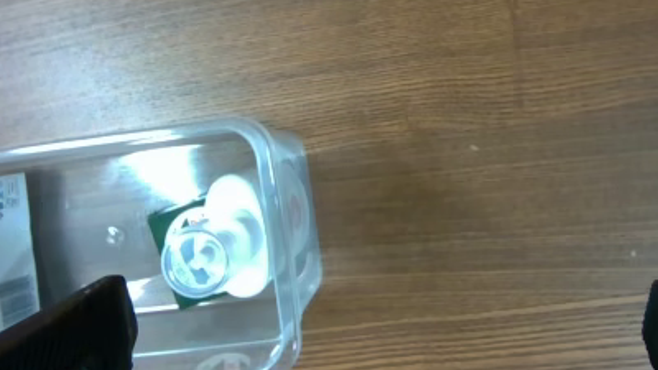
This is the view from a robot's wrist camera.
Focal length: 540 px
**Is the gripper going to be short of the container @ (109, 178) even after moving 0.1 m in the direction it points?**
Yes

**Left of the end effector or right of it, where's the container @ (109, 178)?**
left

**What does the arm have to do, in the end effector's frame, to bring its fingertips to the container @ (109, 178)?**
Left 0.209 m; down 0.130 m; forward 0.247 m

